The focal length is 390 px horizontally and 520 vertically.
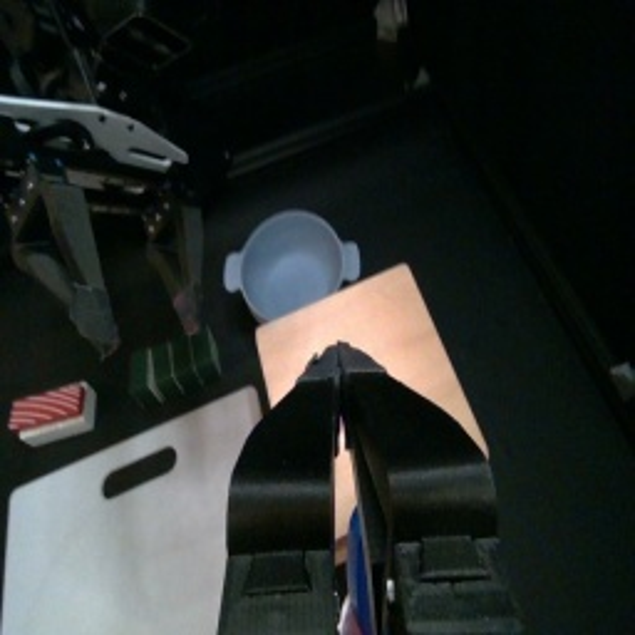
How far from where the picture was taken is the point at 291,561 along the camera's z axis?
0.229 ft

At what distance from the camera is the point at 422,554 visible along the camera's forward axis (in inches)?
2.76

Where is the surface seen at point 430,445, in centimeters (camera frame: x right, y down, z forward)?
(2.3, 2.0, 8.0)

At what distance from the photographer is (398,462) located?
0.251 ft

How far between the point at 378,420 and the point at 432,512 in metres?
0.023

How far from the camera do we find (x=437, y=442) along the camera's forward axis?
8.1 cm

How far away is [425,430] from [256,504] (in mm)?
38

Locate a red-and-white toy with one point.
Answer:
(45, 410)

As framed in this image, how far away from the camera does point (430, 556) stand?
0.070 meters

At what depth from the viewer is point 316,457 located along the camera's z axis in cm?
7.8

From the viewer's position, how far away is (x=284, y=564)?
0.070 metres

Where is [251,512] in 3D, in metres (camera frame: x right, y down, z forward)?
(-0.012, 0.026, 0.070)

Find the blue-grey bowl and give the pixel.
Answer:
[293, 256]

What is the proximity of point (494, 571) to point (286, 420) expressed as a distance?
0.155 ft

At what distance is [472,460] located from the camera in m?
0.075

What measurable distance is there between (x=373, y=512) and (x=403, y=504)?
0.039 m
